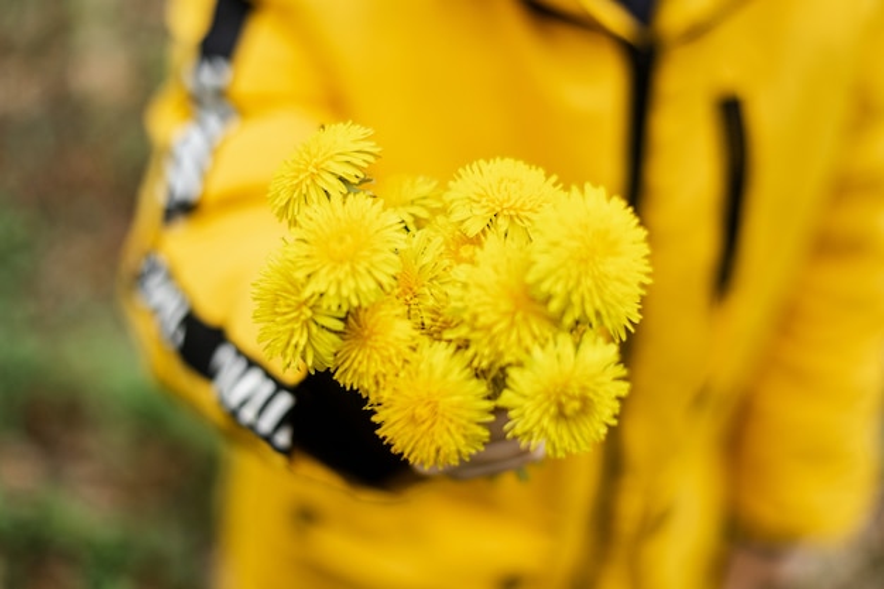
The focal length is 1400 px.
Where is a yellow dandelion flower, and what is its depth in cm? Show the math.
Position in the image: (590, 260)
Edge pixels: (571, 192), (614, 338)
Apparent size = sqrt((614 - 571)^2 + (338 - 192)^2) = 152 px
True size ≈ 4.5 cm
Depth = focal length * true size / apparent size = 1400 * 4.5 / 152 = 41.4 cm
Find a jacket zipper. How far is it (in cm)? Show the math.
Position in the image: (732, 185)
Edge pixels: (720, 295), (735, 96)
Apparent size = sqrt((735 - 720)^2 + (295 - 96)^2) = 200 px
True size ≈ 10.1 cm
Depth = focal length * true size / apparent size = 1400 * 10.1 / 200 = 70.7 cm
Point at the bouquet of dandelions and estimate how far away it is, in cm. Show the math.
Position in the image: (454, 295)
Edge pixels: (284, 242), (617, 352)
Apparent size = sqrt((617 - 284)^2 + (352 - 242)^2) = 351 px
True size ≈ 10.4 cm
Depth = focal length * true size / apparent size = 1400 * 10.4 / 351 = 41.5 cm
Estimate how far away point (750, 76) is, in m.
0.688
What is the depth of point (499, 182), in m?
0.429
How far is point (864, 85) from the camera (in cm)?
74.1
